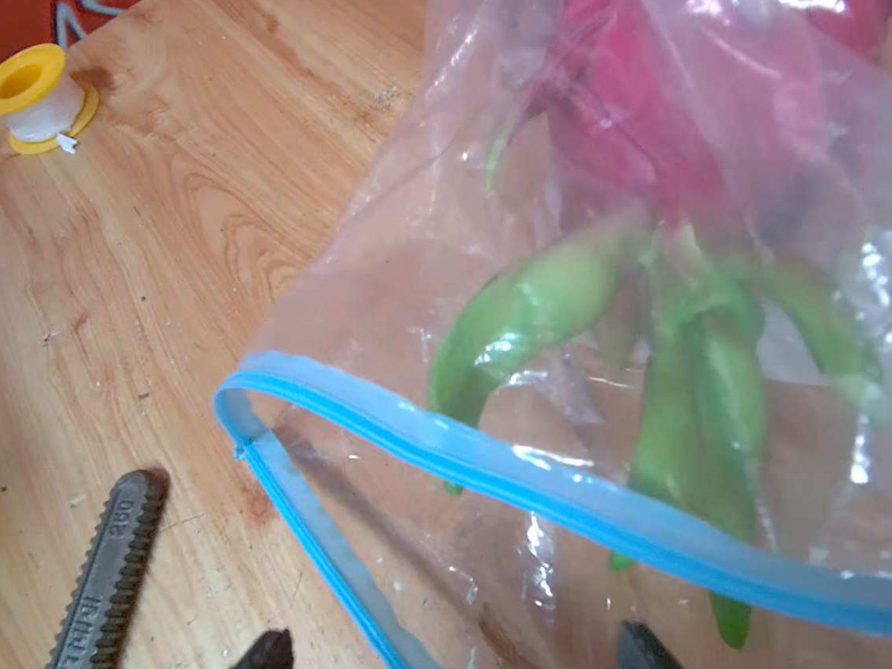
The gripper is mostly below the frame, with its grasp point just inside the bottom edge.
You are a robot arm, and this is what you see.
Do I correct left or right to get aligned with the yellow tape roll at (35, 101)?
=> left
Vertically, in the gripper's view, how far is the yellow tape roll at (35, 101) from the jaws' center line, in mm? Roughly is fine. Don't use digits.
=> seventy-three millimetres up
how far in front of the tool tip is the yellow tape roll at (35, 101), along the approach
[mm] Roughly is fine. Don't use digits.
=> two hundred fifty-nine millimetres
